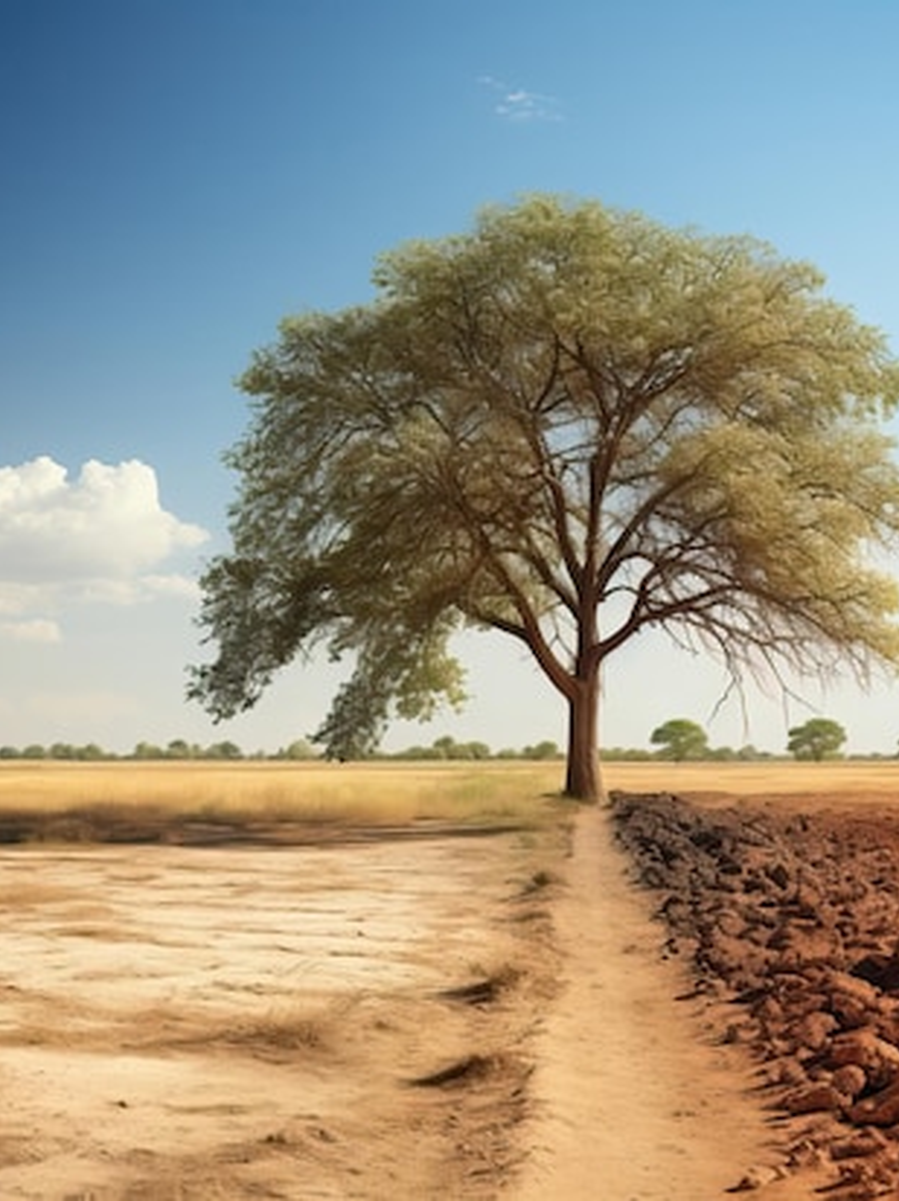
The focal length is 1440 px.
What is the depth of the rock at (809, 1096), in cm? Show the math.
Edges: (779, 1104), (845, 1096)
Actual size ≈ 33.2 cm
Size in the image = √((845 - 779)² + (1104 - 1096)²) = 66 px
Depth = focal length · actual size / size in the image = 1440 · 33.2 / 66 = 724.4 cm
